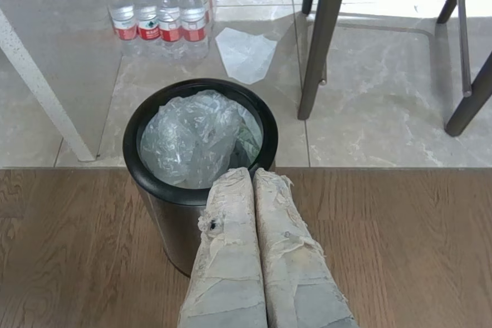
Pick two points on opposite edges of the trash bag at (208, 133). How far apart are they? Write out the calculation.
Actual span ≈ 17.1 cm
Opposite edges: (146, 166), (249, 112)
Span in the image = √((249 - 146)² + (166 - 112)²) = 116 px
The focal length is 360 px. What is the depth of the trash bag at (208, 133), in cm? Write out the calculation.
Depth = focal length · actual span / span in the image = 360 · 17.1 / 116 = 53.1 cm
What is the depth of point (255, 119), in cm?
51.7
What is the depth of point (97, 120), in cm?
89.0
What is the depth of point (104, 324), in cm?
69.7
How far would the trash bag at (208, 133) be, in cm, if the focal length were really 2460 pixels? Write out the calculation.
Depth = focal length · actual span / span in the image = 2460 · 17.1 / 116 = 362.6 cm
